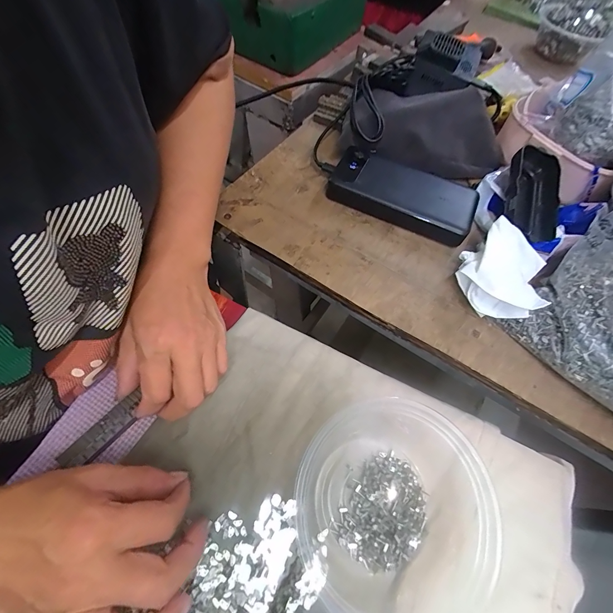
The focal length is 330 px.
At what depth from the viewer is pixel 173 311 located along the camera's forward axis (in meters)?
0.239

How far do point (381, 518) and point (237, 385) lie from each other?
154 mm

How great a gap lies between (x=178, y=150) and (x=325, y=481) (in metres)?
0.296

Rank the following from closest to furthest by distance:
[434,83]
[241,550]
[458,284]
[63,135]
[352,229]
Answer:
1. [63,135]
2. [241,550]
3. [458,284]
4. [352,229]
5. [434,83]

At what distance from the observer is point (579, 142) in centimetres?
35.4

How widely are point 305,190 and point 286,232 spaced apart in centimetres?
6.5

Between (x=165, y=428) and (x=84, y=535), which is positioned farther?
(x=165, y=428)

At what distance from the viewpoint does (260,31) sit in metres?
0.512

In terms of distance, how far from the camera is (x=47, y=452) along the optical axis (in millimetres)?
252

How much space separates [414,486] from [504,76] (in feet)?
1.954

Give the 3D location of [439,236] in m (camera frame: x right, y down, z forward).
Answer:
(0.139, -0.074, 0.344)

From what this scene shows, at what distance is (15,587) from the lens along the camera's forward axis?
0.547ft

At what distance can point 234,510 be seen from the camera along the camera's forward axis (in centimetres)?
24.1

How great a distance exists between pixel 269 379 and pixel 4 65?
0.799ft

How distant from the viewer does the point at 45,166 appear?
6.05 inches

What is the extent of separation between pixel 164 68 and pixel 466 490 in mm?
391

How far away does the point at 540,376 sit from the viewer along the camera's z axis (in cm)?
29.1

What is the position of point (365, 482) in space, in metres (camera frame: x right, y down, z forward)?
(0.047, 0.140, 0.261)

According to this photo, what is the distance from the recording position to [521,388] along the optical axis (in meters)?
0.280

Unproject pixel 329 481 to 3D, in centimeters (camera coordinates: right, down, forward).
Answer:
(1.8, 13.9, 26.0)

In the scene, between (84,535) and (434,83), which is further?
(434,83)

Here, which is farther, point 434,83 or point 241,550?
point 434,83

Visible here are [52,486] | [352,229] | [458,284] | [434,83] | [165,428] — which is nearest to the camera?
[52,486]
